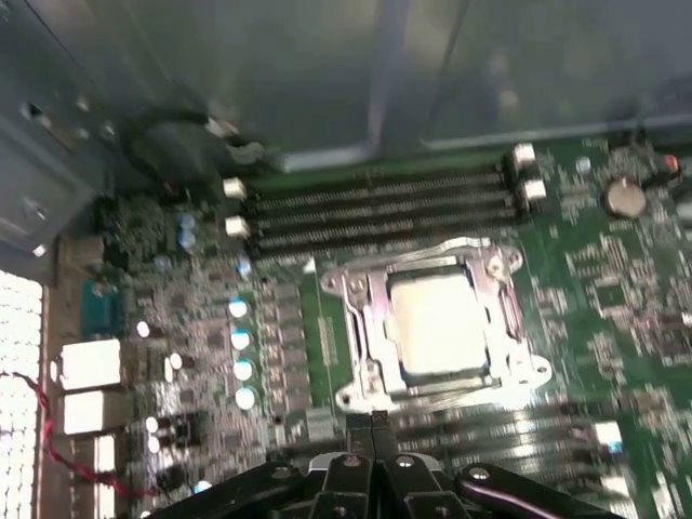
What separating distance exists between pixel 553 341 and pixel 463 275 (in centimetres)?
5.4

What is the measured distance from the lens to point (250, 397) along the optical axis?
190mm

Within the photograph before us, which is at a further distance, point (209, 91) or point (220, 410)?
point (220, 410)

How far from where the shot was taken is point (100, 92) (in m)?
0.16

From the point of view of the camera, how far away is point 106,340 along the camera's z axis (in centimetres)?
19.7

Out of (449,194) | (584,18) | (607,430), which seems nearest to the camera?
(584,18)

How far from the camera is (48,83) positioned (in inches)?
5.58

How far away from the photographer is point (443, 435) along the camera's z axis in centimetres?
19.3

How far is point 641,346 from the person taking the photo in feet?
0.68

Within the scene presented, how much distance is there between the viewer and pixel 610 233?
0.22 m

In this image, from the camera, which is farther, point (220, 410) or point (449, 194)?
point (449, 194)

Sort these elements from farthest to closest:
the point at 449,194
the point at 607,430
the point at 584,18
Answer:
the point at 449,194 → the point at 607,430 → the point at 584,18

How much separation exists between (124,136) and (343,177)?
0.342 feet

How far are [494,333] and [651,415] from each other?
0.08 m

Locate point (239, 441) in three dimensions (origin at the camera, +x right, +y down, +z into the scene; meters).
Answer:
(-0.047, 0.080, 0.192)

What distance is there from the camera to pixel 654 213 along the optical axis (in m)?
0.23

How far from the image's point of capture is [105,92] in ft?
0.52

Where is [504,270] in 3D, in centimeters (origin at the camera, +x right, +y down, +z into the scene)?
(7.9, 0.3, 21.1)

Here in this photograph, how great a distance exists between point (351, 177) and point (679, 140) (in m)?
0.20

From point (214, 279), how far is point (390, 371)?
9.6 cm

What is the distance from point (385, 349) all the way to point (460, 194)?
0.299 feet

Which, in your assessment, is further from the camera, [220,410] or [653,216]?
[653,216]

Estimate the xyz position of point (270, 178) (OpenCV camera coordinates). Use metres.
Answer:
(-0.038, -0.045, 0.226)
